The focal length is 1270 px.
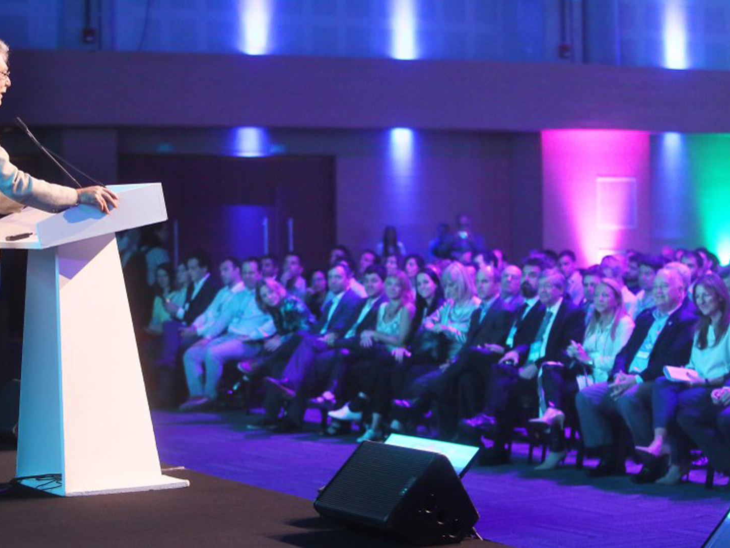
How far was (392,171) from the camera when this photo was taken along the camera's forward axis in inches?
603

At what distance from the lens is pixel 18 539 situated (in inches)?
135

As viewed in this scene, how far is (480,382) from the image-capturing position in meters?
7.51

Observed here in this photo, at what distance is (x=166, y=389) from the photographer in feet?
34.9

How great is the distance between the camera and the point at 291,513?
3896 mm

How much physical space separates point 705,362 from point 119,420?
341cm

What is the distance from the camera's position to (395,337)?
27.3 feet

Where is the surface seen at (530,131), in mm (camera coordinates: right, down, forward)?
(1994, -1707, 15292)

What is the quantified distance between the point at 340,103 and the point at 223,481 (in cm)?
1026

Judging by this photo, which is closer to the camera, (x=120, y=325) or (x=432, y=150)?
(x=120, y=325)

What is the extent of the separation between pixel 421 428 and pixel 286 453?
122cm

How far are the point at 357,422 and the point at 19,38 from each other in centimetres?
745

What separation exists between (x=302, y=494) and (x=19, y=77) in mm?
8620

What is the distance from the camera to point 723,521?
3267 millimetres

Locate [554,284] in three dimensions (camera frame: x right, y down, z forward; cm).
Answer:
(110, 6, 740)

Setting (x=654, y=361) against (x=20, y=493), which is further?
(x=654, y=361)

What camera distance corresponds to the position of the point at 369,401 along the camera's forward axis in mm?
8305

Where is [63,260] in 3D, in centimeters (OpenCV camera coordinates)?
(-99, -4, 415)

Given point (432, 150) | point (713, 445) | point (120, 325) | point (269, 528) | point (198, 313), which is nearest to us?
point (269, 528)

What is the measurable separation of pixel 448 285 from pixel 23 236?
4222 millimetres

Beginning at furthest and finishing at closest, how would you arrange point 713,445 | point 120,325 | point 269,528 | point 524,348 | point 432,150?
point 432,150 > point 524,348 > point 713,445 > point 120,325 > point 269,528

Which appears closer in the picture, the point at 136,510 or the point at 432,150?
the point at 136,510

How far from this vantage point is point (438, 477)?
138 inches
